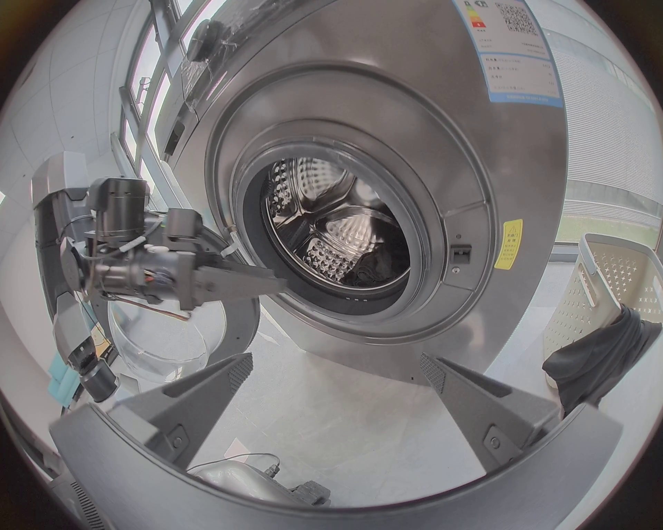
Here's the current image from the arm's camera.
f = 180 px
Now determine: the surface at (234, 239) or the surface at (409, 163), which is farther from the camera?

The surface at (234, 239).

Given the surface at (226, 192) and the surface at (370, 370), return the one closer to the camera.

The surface at (226, 192).

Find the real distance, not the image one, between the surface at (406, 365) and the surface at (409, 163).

About 41.2 centimeters.

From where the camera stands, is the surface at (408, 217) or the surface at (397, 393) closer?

The surface at (408, 217).

